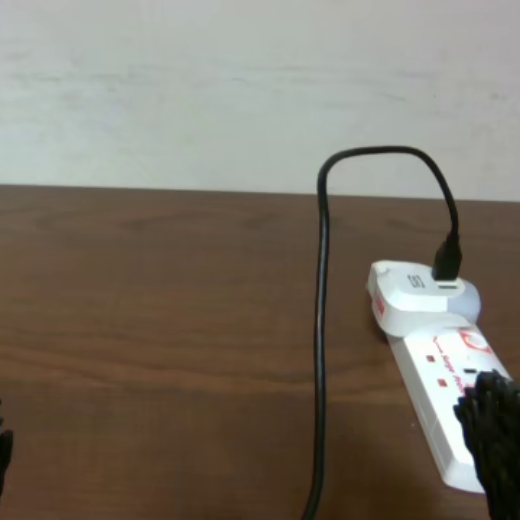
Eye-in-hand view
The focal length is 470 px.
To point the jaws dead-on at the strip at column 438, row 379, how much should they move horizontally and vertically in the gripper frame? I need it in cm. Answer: right by 14.1, down by 12.3
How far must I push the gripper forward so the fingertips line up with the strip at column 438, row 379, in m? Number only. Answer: 0.169
